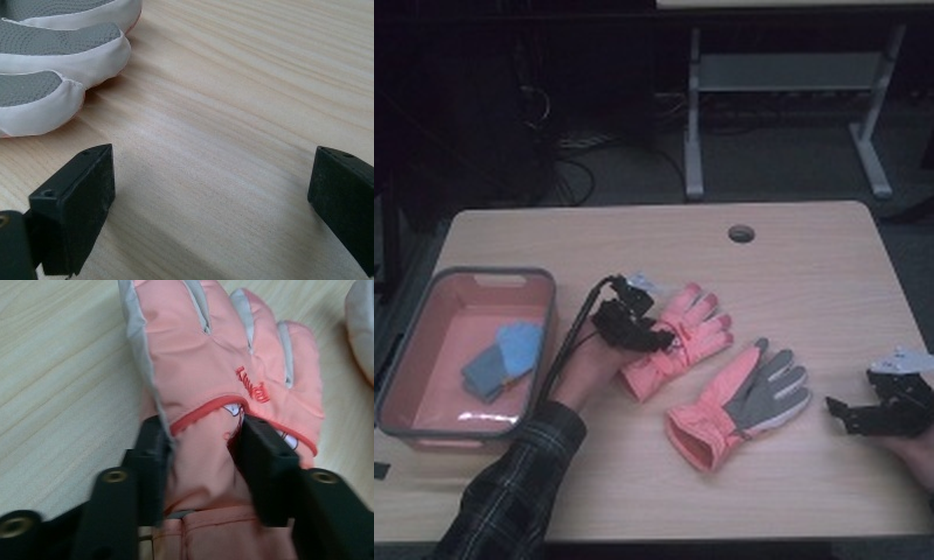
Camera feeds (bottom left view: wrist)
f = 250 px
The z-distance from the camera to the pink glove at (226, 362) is 9.9cm.
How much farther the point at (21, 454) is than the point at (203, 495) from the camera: 3.9cm.
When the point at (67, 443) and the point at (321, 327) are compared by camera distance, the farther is the point at (321, 327).
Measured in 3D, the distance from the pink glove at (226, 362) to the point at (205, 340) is 1.2cm.
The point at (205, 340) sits 10.0cm from the camera.
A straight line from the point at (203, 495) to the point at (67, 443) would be 8.1cm long.
